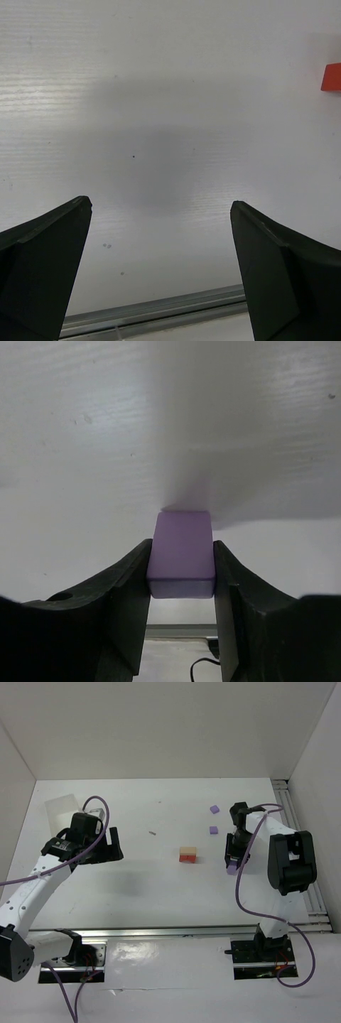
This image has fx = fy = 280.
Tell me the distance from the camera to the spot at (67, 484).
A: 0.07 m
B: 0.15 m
B
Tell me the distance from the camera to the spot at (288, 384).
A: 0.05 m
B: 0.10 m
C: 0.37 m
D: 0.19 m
B
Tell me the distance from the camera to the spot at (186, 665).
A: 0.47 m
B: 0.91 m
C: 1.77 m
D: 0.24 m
A
